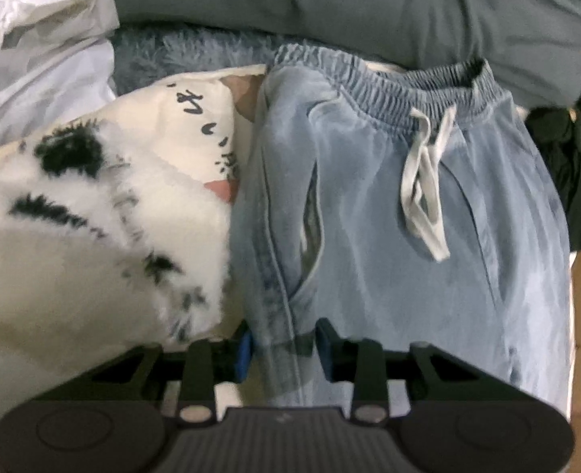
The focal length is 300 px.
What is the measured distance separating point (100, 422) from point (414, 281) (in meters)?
0.197

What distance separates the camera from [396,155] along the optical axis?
213mm

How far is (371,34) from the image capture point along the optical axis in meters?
0.219

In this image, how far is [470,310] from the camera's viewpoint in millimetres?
211

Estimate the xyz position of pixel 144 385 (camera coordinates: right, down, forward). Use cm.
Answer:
(-3.8, 3.9, 6.3)

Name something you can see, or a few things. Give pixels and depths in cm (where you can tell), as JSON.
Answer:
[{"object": "white bag", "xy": [33, 44]}, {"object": "fuzzy white-and-black blanket", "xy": [64, 233]}, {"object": "grey-green quilt", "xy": [367, 13], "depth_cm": 19.6}, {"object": "elastic waistband", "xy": [387, 92], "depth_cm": 20.3}]

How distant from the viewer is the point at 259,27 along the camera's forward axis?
0.197 meters

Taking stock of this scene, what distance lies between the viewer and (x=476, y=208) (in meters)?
0.240

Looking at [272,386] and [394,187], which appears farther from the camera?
[394,187]

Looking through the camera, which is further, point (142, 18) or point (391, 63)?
point (391, 63)

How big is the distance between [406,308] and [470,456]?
0.517 feet

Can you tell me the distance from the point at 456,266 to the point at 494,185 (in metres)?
0.125

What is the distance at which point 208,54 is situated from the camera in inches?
7.52

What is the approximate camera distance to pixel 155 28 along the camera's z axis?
17.5cm

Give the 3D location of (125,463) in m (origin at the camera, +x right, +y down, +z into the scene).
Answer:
(-0.029, 0.041, 0.035)

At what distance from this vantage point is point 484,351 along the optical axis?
0.210 meters

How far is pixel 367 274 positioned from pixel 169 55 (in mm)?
212

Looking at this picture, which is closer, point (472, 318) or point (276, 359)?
point (276, 359)
